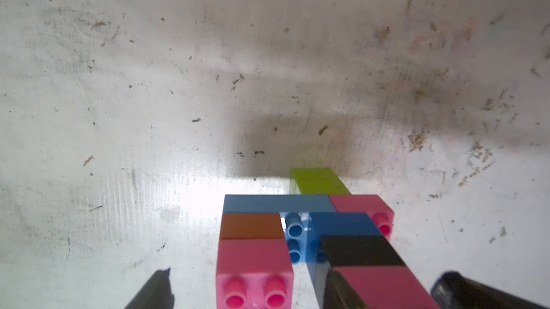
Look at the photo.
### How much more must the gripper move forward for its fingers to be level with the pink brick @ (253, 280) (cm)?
0.5 cm

